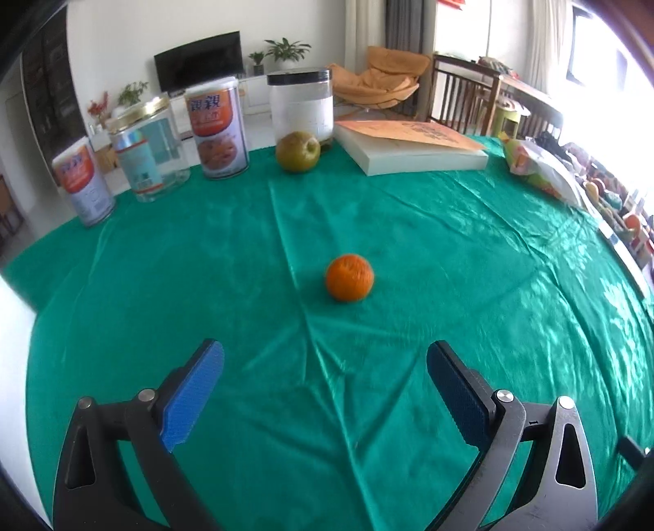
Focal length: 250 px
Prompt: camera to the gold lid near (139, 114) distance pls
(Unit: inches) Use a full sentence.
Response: The depth of the gold lid near (139, 114) is 7.5 inches.

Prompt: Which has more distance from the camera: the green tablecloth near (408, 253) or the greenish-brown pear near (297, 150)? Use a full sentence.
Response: Of the two, the greenish-brown pear near (297, 150) and the green tablecloth near (408, 253), the farther is the greenish-brown pear.

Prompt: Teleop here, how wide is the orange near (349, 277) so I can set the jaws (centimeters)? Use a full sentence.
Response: The width across the orange near (349, 277) works out to 3.3 centimeters.

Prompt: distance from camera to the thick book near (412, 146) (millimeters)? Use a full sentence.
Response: The camera is separated from the thick book near (412, 146) by 276 millimeters.

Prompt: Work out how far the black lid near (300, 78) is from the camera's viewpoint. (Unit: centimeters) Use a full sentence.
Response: Relative to the camera, the black lid near (300, 78) sits at a depth of 23.6 centimeters.

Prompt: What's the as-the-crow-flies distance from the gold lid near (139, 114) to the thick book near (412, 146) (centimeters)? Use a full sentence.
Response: Measured in 3D, the distance from the gold lid near (139, 114) to the thick book near (412, 146) is 33.9 centimeters.

